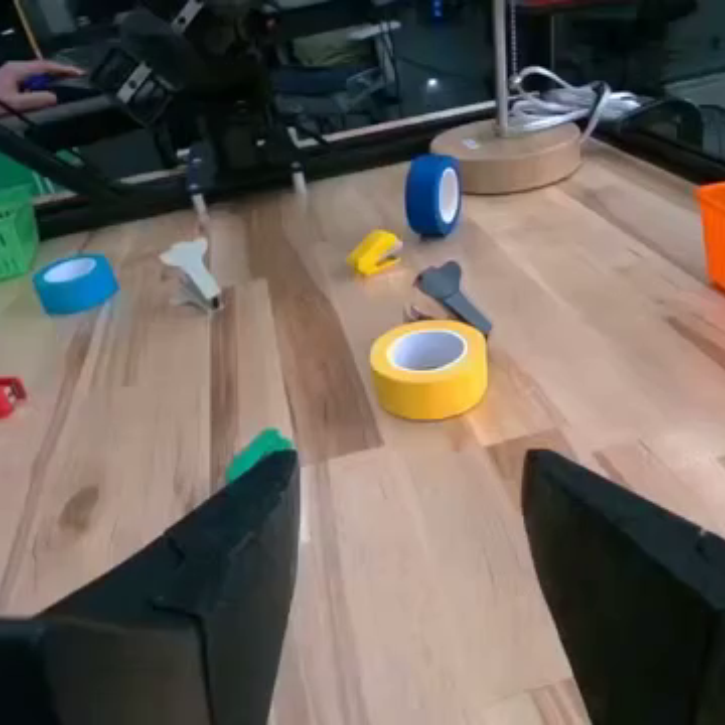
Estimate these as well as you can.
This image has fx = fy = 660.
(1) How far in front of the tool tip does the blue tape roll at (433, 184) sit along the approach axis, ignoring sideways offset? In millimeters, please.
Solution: 413
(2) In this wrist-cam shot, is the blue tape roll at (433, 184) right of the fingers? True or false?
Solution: True
